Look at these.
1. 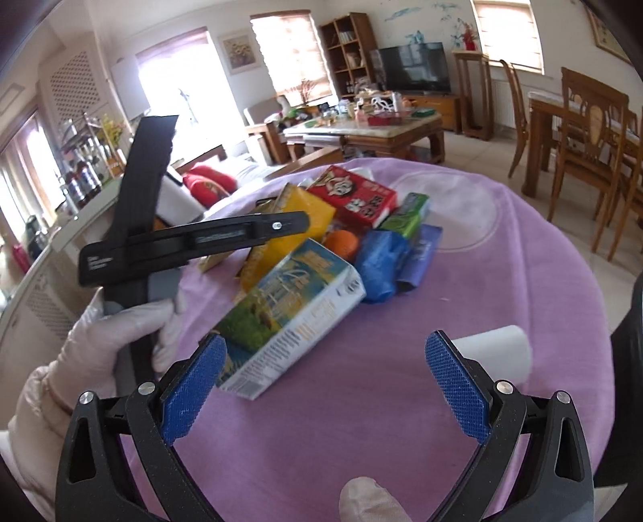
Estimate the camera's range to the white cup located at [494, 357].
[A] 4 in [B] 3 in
[A] 4 in
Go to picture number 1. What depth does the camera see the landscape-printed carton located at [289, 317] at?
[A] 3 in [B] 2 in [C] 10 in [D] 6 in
[D] 6 in
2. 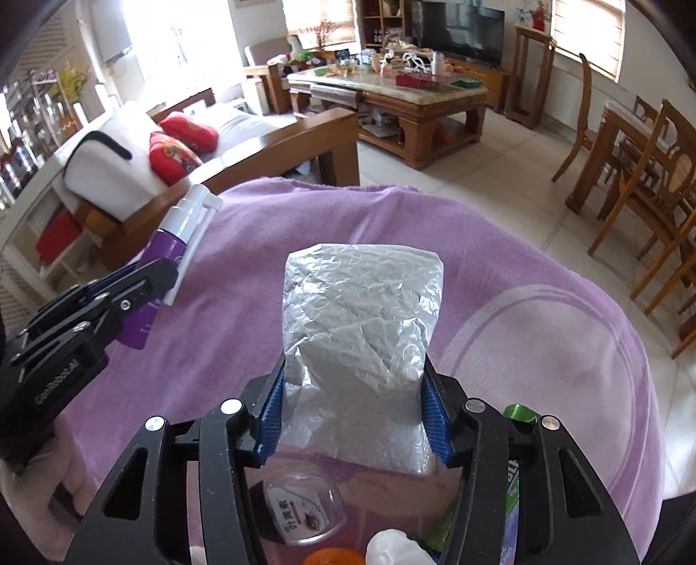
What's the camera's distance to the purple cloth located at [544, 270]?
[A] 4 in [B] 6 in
[B] 6 in
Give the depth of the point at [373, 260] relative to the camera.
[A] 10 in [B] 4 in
[B] 4 in
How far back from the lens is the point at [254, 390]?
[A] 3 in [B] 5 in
[A] 3 in
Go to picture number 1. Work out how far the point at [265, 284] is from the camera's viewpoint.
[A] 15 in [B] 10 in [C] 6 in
[C] 6 in
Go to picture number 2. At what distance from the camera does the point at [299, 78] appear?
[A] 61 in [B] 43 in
[A] 61 in
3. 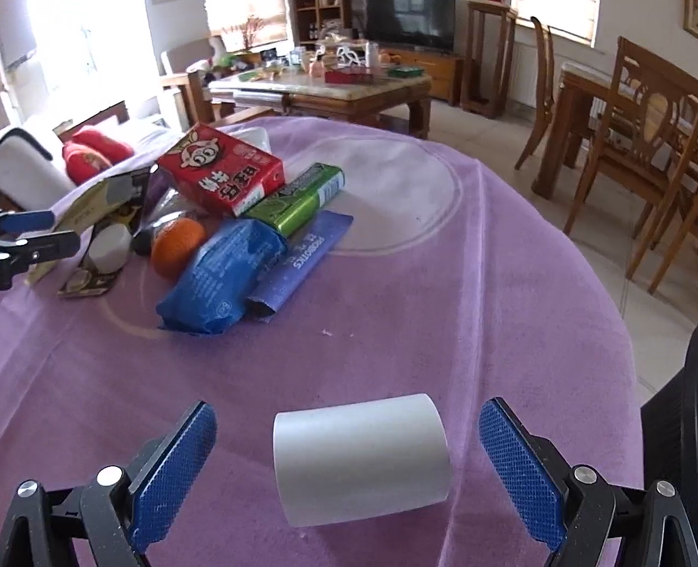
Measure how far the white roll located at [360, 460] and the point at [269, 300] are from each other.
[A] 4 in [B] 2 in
[A] 4 in
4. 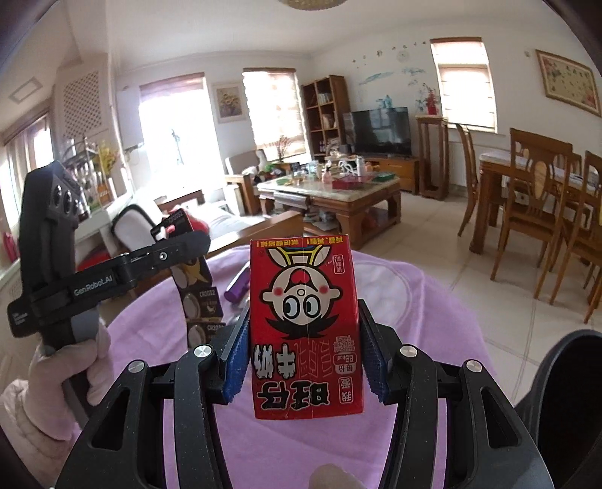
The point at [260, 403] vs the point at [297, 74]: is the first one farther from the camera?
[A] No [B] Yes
[A] No
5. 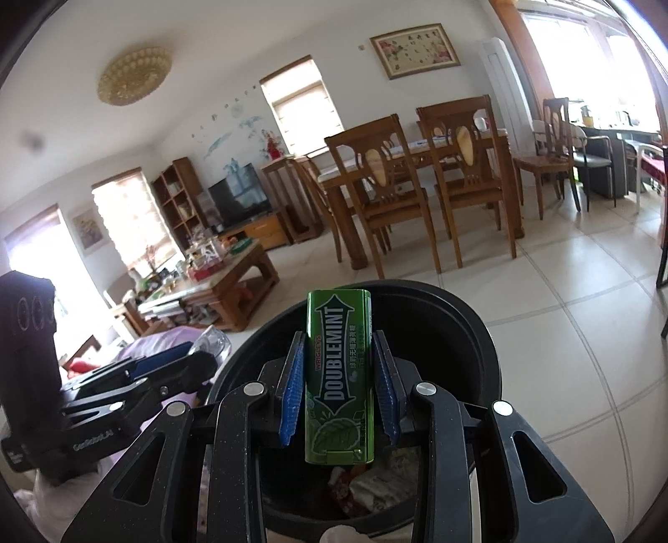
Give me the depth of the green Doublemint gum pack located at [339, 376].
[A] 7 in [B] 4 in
[B] 4 in
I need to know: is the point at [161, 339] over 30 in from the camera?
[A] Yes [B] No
[B] No
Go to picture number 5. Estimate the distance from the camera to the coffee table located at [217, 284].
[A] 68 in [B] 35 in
[A] 68 in
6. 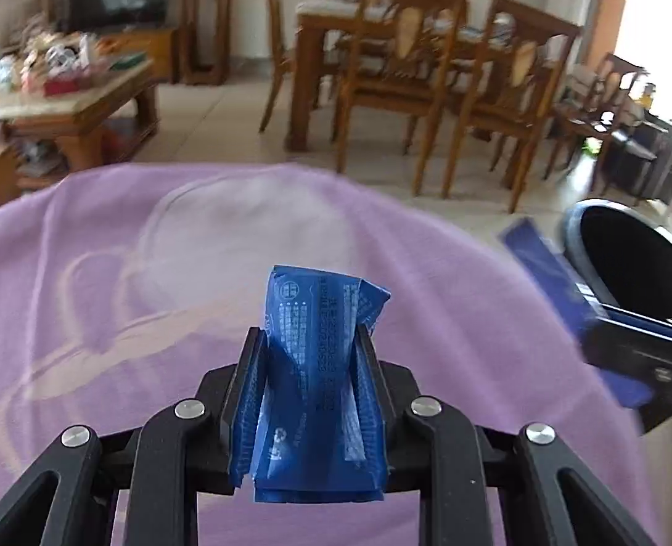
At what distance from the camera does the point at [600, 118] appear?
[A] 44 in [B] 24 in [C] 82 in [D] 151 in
[C] 82 in
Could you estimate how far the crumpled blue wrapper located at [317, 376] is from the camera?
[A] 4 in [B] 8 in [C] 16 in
[A] 4 in
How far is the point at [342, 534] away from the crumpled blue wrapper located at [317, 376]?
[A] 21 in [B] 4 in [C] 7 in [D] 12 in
[B] 4 in
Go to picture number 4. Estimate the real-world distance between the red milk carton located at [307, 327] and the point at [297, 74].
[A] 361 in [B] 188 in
[B] 188 in
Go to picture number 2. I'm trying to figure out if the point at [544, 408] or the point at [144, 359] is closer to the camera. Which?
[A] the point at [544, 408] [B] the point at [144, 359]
[A] the point at [544, 408]
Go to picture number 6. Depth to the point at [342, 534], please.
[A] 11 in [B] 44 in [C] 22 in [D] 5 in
[D] 5 in
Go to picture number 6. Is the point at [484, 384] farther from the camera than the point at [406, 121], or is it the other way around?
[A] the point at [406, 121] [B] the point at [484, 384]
[A] the point at [406, 121]
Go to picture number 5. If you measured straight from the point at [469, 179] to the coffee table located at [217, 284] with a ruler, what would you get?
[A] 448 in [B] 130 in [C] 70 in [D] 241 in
[C] 70 in
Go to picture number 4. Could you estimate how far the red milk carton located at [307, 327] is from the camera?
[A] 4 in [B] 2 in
[A] 4 in
